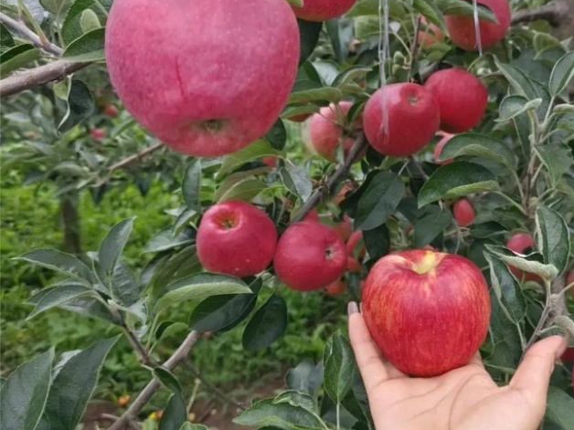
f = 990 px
The estimated depth of the spot at pixel column 254, row 35 from the camera is 42.7 cm.
The distance between the camera and the red apple located at column 204, row 56 comes out to 41.9 cm.
The apple with yellow stripe located at column 427, row 310 sits 61.2 cm from the camera.
In camera coordinates, the spot at pixel column 428, row 412 has a depth of 58.7 cm.
Comparing the spot at pixel column 271, row 48 and the spot at pixel column 409, row 140, the smaller distance from the camera belongs to the spot at pixel column 271, row 48.
The Euclidean distance from the red apple located at column 204, row 56 to the apple with yellow stripe located at column 427, row 310 measures 26.1 cm.
Going straight from the spot at pixel column 409, row 140 to the spot at pixel column 254, row 35 covers 29.3 cm.
